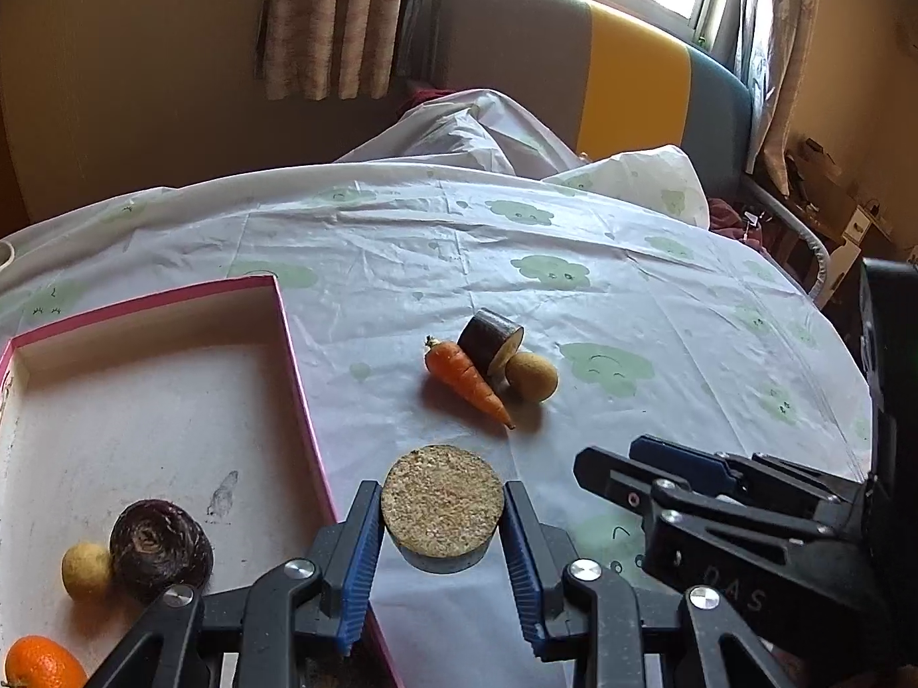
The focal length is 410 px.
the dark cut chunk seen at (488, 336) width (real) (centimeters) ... 2.9
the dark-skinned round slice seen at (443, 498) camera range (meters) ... 0.112
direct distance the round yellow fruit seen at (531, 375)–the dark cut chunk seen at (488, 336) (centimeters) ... 3.0
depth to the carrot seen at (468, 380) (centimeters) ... 20.4
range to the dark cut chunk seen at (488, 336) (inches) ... 8.2
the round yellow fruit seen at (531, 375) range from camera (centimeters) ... 20.5
